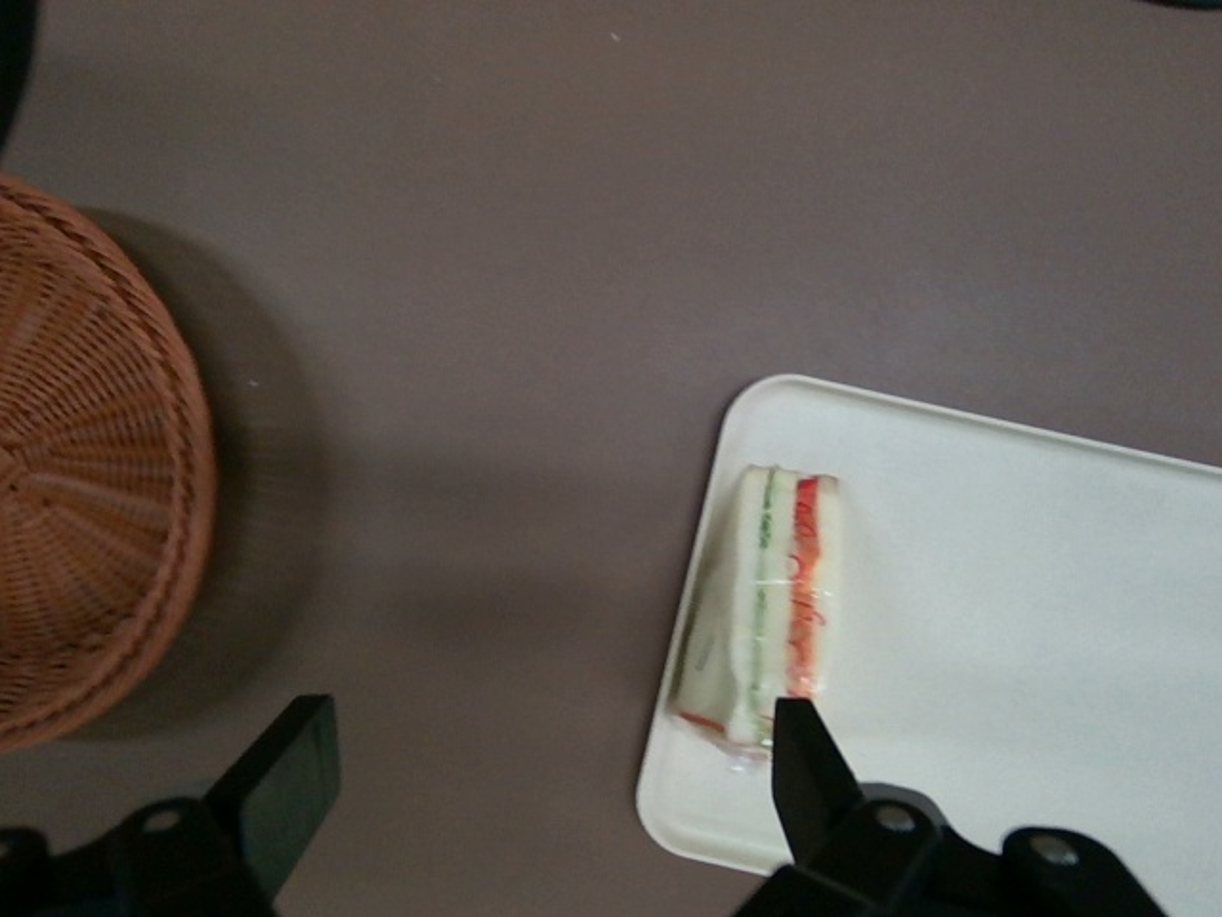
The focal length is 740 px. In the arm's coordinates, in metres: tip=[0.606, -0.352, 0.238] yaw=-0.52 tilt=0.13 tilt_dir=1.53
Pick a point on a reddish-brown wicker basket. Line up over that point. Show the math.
Reddish-brown wicker basket: at (88, 478)
Where the gripper would land: (618, 543)
Offset right in the picture ≈ -0.281 m
Offset up in the picture ≈ 0.038 m
Picture right, in the arm's axes = (cos(yaw), sin(yaw)) = (cos(-0.52), sin(-0.52)) = (0.868, -0.497)
Picture up, in the arm's axes = (-sin(yaw), cos(yaw)) = (0.497, 0.868)
Move = offset right × picture right + offset up × picture up = -0.281 × (0.868, -0.497) + 0.038 × (0.497, 0.868) = (-0.225, 0.173) m
Target = tip + move = (0.606, -0.352) + (-0.225, 0.173) = (0.381, -0.179) m
Distance to move = √((-0.225)² + 0.173²) = 0.284 m
Lined up to begin with (within 0.02 m)? 0.284 ≥ 0.02, so no
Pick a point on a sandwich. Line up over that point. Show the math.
Sandwich: at (772, 612)
Where the gripper would land: (618, 543)
Offset right in the picture ≈ 0.072 m
Offset up in the picture ≈ -0.021 m
Picture right, in the arm's axes = (cos(yaw), sin(yaw)) = (cos(-0.52), sin(-0.52)) = (0.868, -0.497)
Picture up, in the arm's axes = (-sin(yaw), cos(yaw)) = (0.497, 0.868)
Move = offset right × picture right + offset up × picture up = 0.072 × (0.868, -0.497) + (-0.021) × (0.497, 0.868) = (0.052, -0.054) m
Target = tip + move = (0.606, -0.352) + (0.052, -0.054) = (0.658, -0.406) m
Distance to move = √(0.052² + (-0.054)²) = 0.075 m
Lined up to begin with (within 0.02 m)? 0.075 ≥ 0.02, so no
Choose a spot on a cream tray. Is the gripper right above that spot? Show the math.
Cream tray: at (1032, 631)
Where the gripper would land: (618, 543)
Offset right in the picture ≈ 0.218 m
Offset up in the picture ≈ -0.048 m
Picture right, in the arm's axes = (cos(yaw), sin(yaw)) = (cos(-0.52), sin(-0.52)) = (0.868, -0.497)
Picture up, in the arm's axes = (-sin(yaw), cos(yaw)) = (0.497, 0.868)
Move = offset right × picture right + offset up × picture up = 0.218 × (0.868, -0.497) + (-0.048) × (0.497, 0.868) = (0.165, -0.150) m
Target = tip + move = (0.606, -0.352) + (0.165, -0.150) = (0.771, -0.502) m
Distance to move = √(0.165² + (-0.150)²) = 0.223 m
Lined up (within 0.02 m)? 0.223 ≥ 0.02, so no
